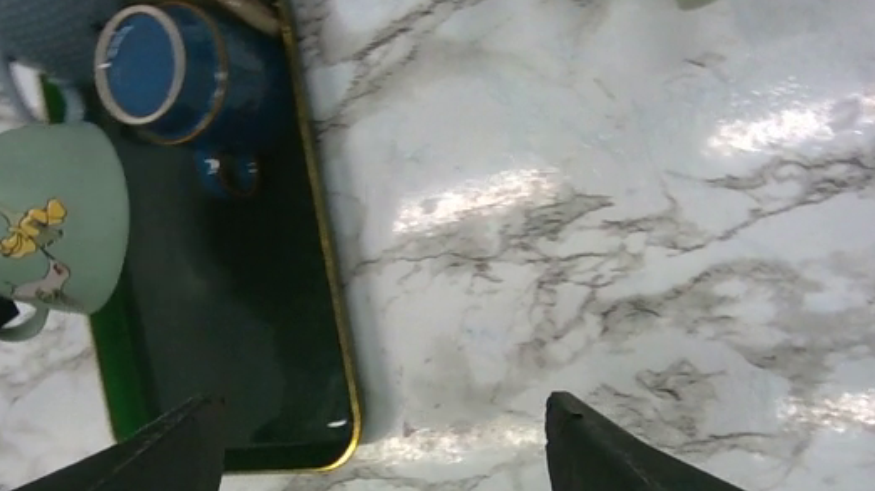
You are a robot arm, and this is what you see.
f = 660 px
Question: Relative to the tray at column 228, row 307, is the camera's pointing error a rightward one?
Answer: yes

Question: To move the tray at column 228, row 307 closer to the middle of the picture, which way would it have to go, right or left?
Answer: right

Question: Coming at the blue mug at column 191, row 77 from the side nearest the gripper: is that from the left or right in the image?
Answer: right

